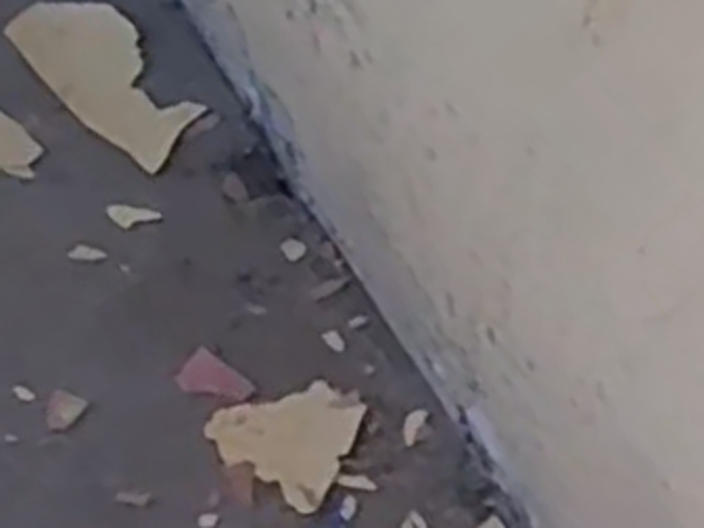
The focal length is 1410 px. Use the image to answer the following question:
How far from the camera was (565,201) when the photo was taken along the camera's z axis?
0.628 m

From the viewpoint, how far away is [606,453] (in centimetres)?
68.2

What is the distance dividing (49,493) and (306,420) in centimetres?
15.6

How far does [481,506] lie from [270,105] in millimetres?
321

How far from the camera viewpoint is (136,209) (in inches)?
37.36

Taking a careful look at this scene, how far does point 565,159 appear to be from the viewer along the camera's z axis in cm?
61.4

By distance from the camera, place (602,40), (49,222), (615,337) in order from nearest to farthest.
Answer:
1. (602,40)
2. (615,337)
3. (49,222)

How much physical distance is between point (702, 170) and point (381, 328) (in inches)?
15.55

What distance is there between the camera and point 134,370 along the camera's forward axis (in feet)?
2.826

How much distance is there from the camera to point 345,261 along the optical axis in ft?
3.007

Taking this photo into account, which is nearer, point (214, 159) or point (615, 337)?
point (615, 337)

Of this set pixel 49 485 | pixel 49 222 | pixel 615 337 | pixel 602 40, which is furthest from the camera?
pixel 49 222

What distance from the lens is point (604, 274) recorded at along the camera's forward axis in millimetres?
616

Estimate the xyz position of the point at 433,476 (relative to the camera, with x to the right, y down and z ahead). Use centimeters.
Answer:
(4.6, 12.3, 82.7)

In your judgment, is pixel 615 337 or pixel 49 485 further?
pixel 49 485

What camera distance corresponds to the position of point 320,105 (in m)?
0.898

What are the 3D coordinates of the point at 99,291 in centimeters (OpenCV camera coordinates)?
(-16.5, 1.8, 91.5)

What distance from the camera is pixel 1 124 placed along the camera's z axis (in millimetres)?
990

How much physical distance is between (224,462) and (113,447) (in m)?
0.067

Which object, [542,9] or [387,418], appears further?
[387,418]

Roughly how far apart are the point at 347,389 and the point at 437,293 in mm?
101

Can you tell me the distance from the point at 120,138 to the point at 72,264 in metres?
0.109

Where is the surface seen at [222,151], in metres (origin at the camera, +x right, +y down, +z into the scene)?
(-0.091, -0.079, 0.989)
